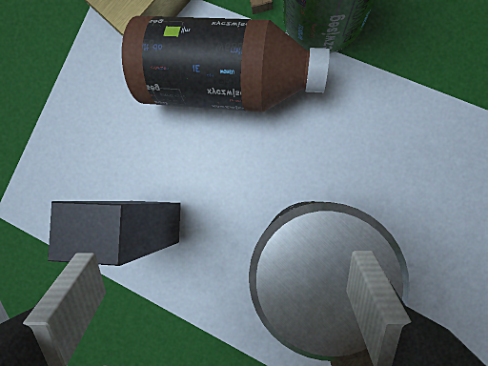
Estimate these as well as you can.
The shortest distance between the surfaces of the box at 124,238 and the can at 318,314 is 0.07 m.
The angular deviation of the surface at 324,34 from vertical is 0°.
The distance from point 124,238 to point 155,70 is 0.12 m.
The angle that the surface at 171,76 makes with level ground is 38°.
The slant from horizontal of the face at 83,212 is 0°.
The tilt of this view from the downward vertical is 8°.
